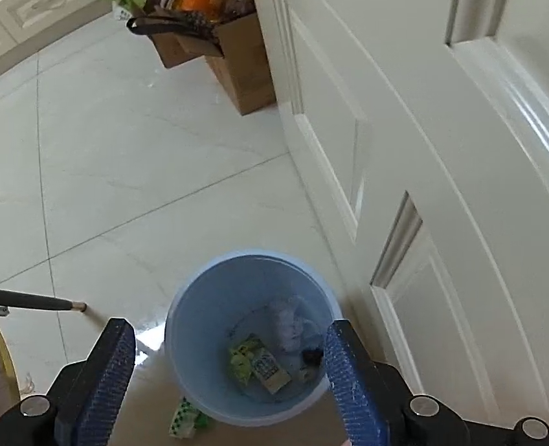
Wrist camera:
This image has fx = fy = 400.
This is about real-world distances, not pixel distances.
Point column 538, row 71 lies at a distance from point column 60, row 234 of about 107 centimeters.
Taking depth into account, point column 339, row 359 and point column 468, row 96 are 13 centimeters apart.
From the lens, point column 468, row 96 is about 16 centimeters away.
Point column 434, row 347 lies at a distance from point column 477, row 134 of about 26 centimeters.
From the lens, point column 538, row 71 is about 12 centimeters away.
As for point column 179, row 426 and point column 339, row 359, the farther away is point column 179, row 426.
